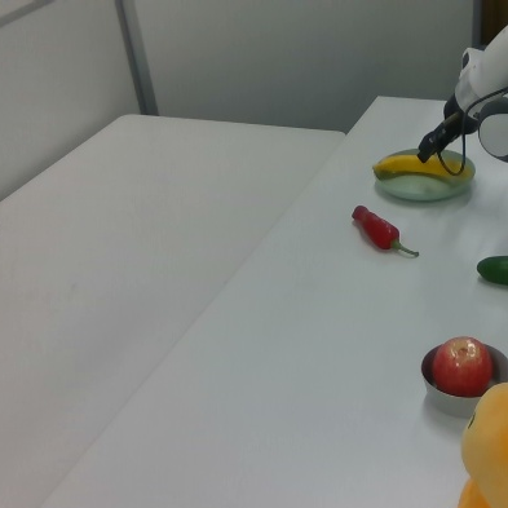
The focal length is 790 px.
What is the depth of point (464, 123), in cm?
137.3
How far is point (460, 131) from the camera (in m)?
1.393
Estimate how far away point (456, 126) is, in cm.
138.5
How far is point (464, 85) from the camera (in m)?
1.319
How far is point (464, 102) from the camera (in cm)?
133.1
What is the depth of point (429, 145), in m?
1.420
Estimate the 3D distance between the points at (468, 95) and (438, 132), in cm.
11.1
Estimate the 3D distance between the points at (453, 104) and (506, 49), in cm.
17.0
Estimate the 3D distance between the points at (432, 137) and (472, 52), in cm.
15.8
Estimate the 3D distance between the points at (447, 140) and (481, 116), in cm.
21.3
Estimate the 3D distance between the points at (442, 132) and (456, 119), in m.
0.044
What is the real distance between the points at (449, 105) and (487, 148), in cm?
18.9
